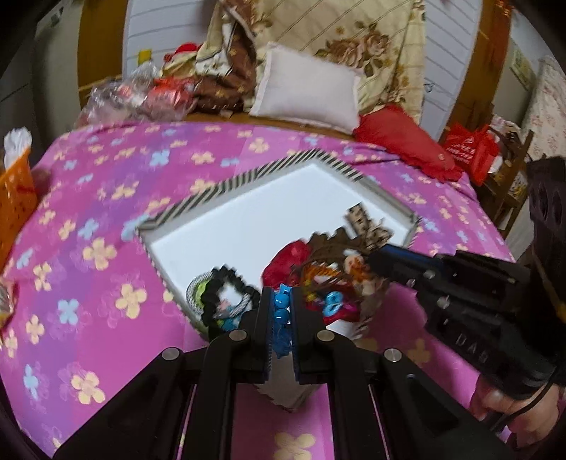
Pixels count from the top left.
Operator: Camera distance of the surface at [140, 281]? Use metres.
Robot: 0.191 metres or so.
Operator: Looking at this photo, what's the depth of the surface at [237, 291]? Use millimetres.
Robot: The depth is 190 millimetres.
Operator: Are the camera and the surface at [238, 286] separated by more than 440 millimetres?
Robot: No
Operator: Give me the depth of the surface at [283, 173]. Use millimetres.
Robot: The surface at [283, 173] sits about 345 millimetres away.
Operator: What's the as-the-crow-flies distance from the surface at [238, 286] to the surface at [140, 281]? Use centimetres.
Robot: Straight line: 11.0 centimetres.
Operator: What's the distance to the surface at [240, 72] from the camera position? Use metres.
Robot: Roughly 0.598 metres from the viewpoint.
